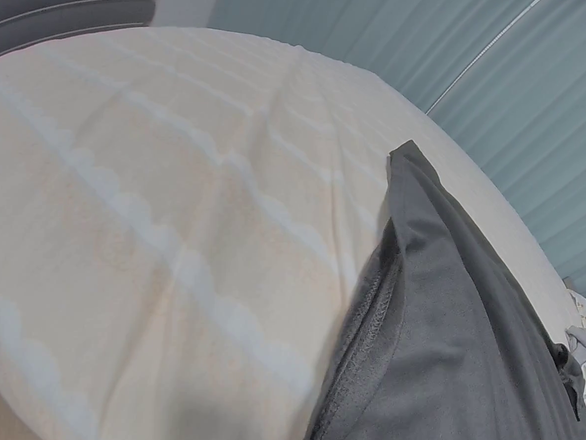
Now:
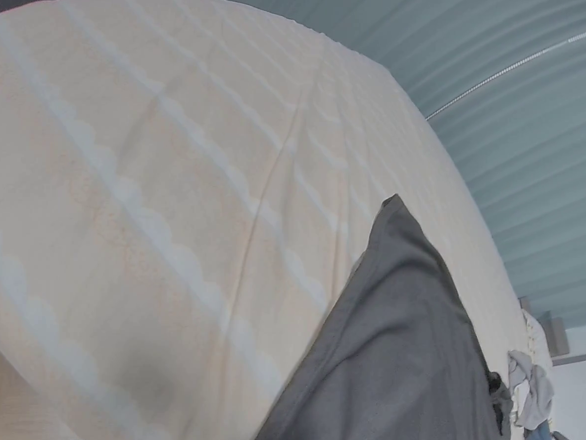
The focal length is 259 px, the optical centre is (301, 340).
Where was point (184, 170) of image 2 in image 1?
[142, 136]
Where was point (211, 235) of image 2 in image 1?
[165, 182]
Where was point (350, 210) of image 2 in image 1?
[345, 167]
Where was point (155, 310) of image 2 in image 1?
[88, 255]
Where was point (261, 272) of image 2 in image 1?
[227, 213]
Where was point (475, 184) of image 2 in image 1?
[489, 167]
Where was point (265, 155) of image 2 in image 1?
[235, 121]
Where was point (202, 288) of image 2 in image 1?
[148, 229]
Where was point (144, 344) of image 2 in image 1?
[69, 292]
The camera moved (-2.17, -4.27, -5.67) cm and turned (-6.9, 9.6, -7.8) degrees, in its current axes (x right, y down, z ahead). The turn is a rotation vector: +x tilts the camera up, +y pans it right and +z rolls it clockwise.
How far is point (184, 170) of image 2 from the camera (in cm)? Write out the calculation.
Same point in image 1: (142, 136)
Lens distortion: too large to triangulate
Depth by eye ≈ 14.3 cm
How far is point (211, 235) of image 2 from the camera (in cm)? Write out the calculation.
Same point in image 1: (165, 182)
Lens distortion: too large to triangulate
Depth by eye ≈ 14.9 cm
